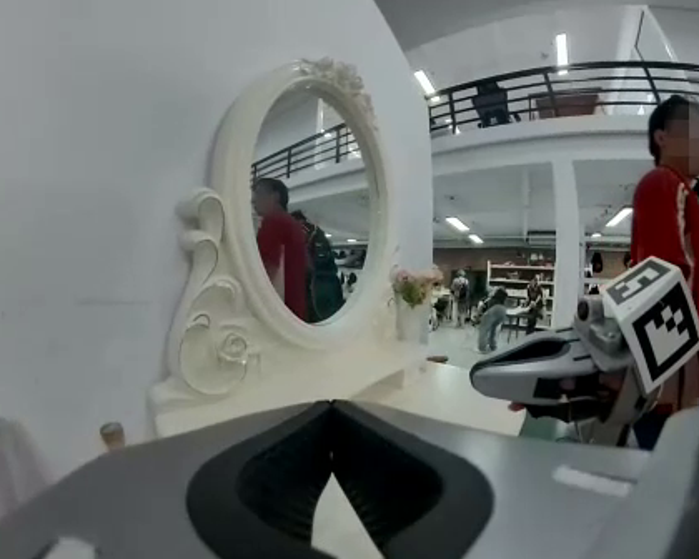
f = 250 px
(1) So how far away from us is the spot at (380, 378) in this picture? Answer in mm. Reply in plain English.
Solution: The z-distance from the camera to the spot at (380, 378) is 525mm.
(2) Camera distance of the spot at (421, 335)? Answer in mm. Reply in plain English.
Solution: Relative to the camera, the spot at (421, 335) sits at a depth of 928mm.
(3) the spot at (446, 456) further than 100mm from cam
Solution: no
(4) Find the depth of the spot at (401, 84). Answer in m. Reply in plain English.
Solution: The camera is separated from the spot at (401, 84) by 0.936m.
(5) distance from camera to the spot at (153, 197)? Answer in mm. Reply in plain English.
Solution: Looking through the camera, the spot at (153, 197) is about 296mm away.
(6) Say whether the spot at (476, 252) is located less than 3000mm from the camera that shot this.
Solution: no
